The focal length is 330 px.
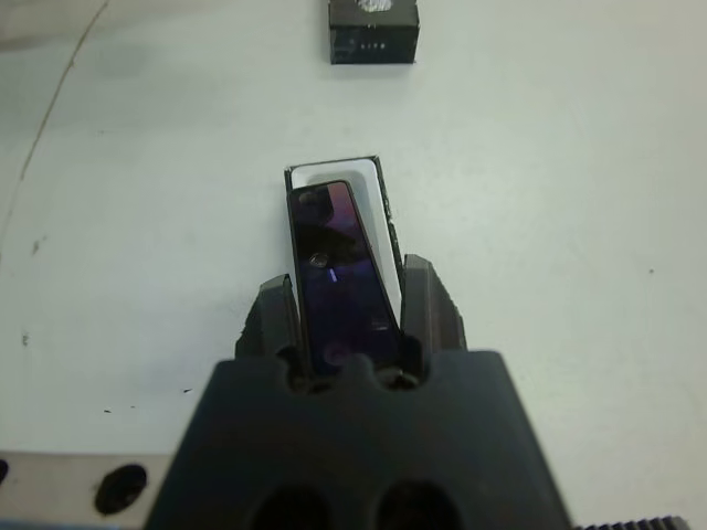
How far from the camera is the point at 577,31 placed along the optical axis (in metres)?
0.226

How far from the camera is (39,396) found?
0.501 feet

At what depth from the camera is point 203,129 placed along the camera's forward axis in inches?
7.70

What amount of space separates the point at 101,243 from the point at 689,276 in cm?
32.2

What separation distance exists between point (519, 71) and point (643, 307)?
0.165 m

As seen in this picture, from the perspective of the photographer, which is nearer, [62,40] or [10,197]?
[10,197]

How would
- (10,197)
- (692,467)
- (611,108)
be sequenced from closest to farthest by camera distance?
(692,467), (10,197), (611,108)

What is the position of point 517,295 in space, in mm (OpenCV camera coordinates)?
(80, 6, 173)

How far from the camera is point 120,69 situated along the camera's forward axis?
0.207m

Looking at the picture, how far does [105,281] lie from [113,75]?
14.0cm

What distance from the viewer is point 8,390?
15.3 cm

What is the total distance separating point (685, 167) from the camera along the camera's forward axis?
7.77 inches

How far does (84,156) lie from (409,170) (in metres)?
0.191

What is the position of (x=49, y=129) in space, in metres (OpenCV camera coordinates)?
(-0.193, -0.094, 0.194)

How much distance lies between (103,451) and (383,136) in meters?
0.217

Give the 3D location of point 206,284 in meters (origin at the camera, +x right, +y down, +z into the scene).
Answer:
(-0.083, 0.001, 0.170)

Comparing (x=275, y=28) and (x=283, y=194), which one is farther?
(x=275, y=28)

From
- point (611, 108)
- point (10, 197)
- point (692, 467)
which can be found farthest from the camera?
point (611, 108)

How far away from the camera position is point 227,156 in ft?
0.627

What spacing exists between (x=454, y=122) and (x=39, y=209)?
246 millimetres

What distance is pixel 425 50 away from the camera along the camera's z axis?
21.7 centimetres

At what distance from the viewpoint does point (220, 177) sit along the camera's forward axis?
7.37 inches
